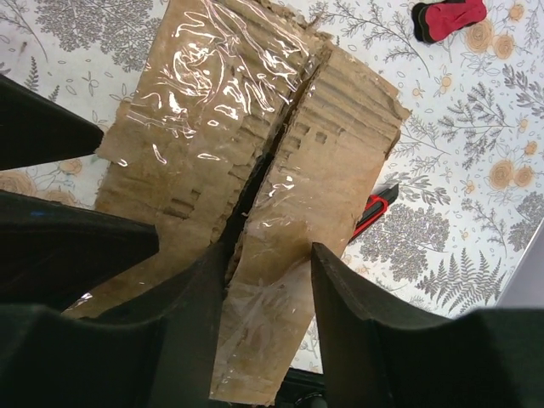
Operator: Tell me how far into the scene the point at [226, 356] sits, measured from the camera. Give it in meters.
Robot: approx. 0.147 m
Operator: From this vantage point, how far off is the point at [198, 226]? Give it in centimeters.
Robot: approx. 13.4 cm
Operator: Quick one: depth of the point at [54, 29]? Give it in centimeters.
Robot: approx. 28.4 cm
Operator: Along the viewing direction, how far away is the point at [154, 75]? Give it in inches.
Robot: approx. 4.6 in
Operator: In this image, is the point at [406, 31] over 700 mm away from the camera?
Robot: no
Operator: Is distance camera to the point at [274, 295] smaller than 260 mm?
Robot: yes
